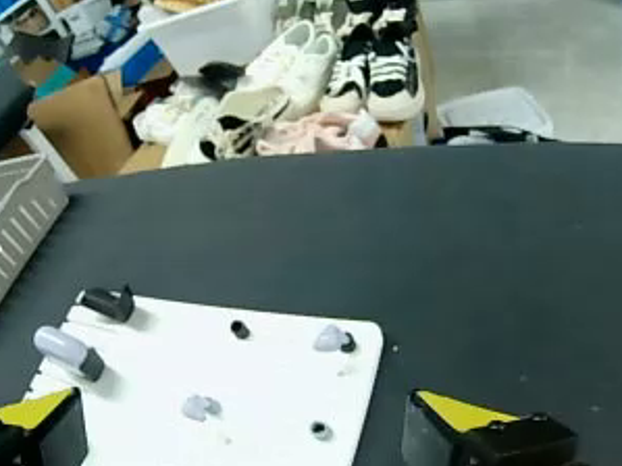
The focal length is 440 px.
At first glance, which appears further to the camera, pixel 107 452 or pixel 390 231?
pixel 390 231

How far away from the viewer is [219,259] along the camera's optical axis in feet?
1.26

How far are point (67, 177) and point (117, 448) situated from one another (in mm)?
1550

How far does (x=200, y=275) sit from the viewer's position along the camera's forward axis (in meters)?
0.38

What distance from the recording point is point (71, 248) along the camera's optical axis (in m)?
0.47

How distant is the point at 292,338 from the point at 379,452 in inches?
3.99

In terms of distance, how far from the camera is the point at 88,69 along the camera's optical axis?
9.938ft

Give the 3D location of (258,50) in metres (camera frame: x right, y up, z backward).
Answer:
(-0.137, 0.524, -1.178)

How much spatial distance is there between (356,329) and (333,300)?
0.04 metres

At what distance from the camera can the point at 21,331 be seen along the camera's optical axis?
0.40 meters

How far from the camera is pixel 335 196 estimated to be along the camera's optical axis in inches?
15.41

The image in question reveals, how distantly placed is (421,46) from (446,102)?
0.62 meters

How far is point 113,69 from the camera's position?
1999 mm

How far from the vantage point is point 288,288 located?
0.34 metres

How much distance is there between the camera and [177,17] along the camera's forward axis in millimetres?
1095

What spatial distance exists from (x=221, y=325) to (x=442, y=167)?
0.23m

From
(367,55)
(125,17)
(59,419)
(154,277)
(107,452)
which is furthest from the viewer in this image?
(125,17)

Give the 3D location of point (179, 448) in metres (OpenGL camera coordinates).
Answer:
(-0.085, -0.147, -0.263)

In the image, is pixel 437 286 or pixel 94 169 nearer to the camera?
pixel 437 286

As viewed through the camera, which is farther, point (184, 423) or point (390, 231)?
point (390, 231)

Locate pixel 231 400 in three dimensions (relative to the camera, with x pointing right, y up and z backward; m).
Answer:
(-0.051, -0.114, -0.278)

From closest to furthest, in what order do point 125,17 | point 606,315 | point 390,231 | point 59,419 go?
point 59,419 → point 606,315 → point 390,231 → point 125,17

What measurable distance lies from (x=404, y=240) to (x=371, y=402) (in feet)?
0.43
